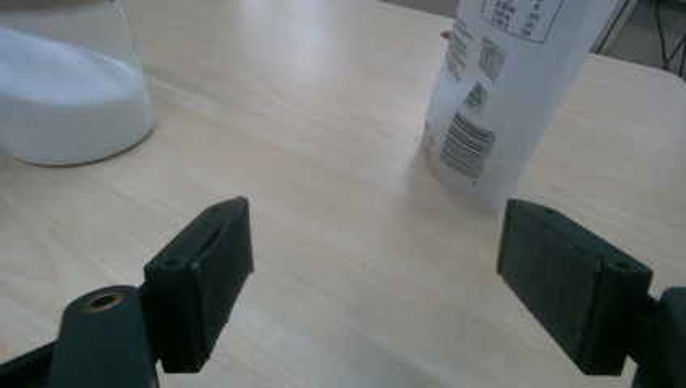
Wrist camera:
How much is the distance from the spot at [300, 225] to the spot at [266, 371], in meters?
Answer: 0.070 meters
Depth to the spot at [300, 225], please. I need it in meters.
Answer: 0.175 meters
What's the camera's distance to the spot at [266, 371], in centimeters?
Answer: 12.2 centimeters
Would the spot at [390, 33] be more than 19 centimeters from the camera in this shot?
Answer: Yes
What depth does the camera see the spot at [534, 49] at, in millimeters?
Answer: 140 millimeters
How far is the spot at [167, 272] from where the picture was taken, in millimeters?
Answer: 60 millimeters
